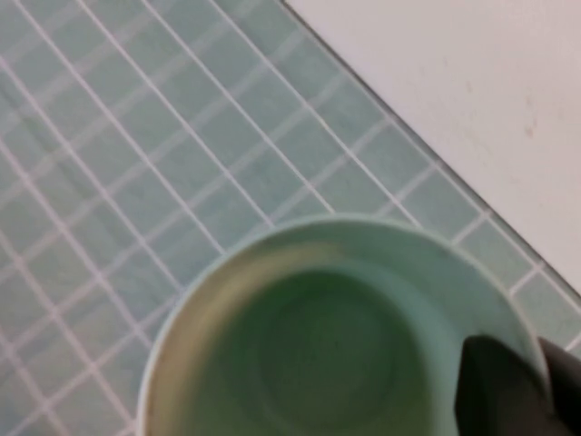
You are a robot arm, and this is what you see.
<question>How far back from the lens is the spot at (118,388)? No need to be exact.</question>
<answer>40 cm</answer>
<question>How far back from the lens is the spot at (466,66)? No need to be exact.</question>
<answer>35 cm</answer>
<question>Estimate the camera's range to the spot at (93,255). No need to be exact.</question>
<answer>43 cm</answer>
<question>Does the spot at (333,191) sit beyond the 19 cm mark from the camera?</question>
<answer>Yes</answer>
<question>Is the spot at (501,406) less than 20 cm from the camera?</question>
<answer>Yes</answer>
